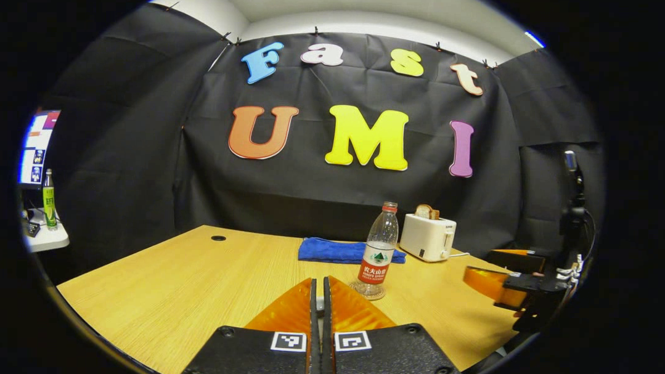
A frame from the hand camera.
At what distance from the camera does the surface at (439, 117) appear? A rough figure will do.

794 mm

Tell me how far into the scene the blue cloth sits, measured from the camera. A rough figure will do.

585 mm

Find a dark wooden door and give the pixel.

I can't tell, because I don't see any dark wooden door.

